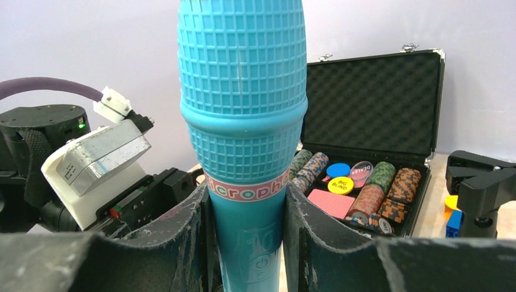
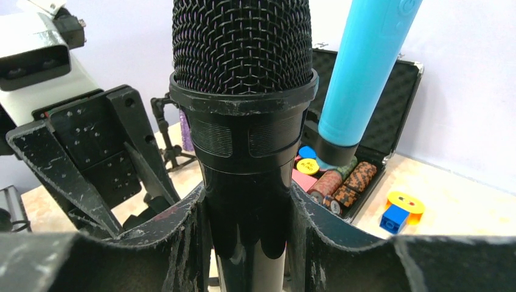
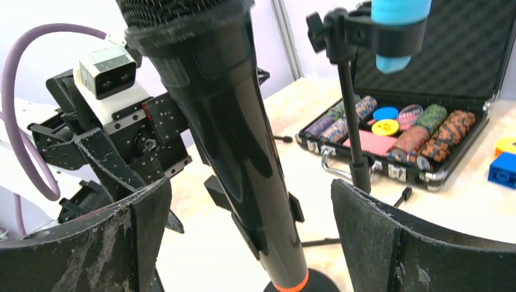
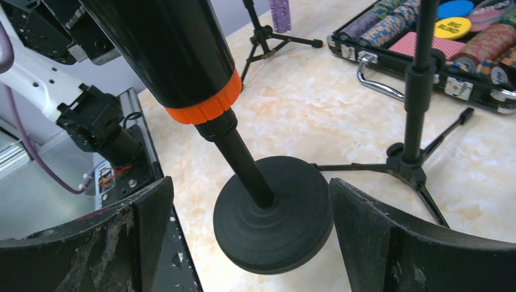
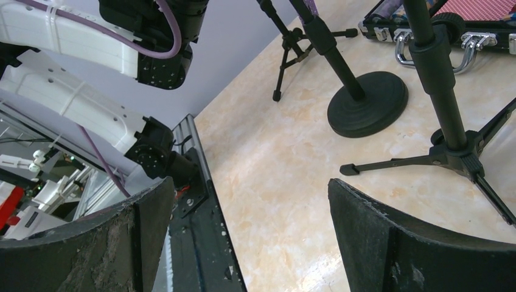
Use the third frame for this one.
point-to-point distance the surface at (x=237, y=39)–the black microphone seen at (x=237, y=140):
42 millimeters.
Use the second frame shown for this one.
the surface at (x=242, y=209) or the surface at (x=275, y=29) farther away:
The surface at (x=242, y=209).
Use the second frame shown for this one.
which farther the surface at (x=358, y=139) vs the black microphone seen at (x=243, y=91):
The surface at (x=358, y=139).
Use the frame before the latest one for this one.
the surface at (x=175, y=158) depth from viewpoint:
474 millimeters.
